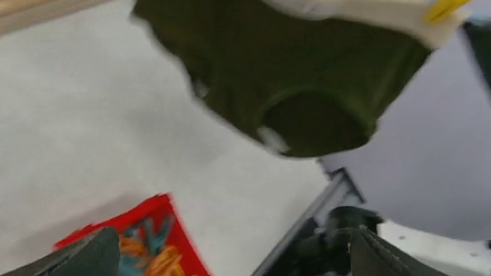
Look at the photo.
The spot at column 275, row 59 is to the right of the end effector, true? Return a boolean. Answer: true
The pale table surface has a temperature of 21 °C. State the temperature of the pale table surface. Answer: 21 °C
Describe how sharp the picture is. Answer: Blurry and soft
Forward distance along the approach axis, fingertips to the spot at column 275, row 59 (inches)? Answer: 9.4
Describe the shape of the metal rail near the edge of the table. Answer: Long and straight
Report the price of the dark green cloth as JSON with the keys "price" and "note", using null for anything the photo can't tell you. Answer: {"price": null, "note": "The price can't be told from the photo."}
